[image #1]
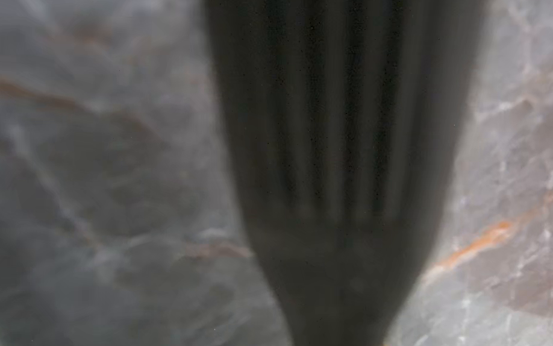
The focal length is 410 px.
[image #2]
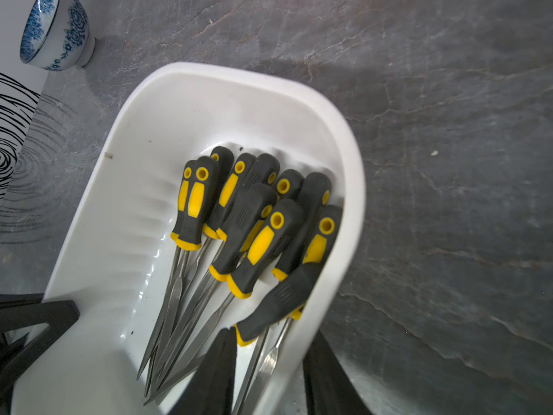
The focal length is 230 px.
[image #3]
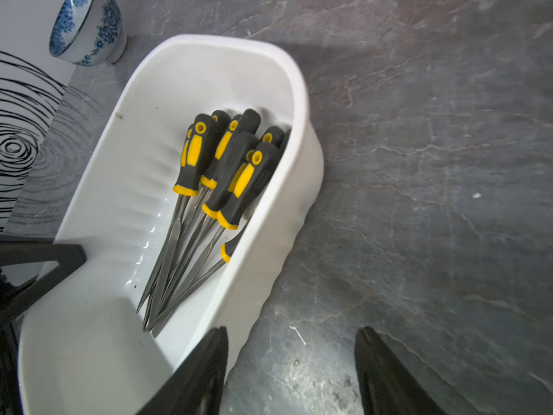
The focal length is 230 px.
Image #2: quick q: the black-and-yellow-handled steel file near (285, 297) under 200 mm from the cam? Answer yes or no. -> Yes.
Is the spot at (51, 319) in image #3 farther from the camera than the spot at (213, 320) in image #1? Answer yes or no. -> Yes.
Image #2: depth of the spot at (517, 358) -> Approx. 98 mm.
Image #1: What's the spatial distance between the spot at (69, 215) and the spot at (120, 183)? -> Approx. 7 mm.
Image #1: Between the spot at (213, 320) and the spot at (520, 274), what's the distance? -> Approx. 88 mm.
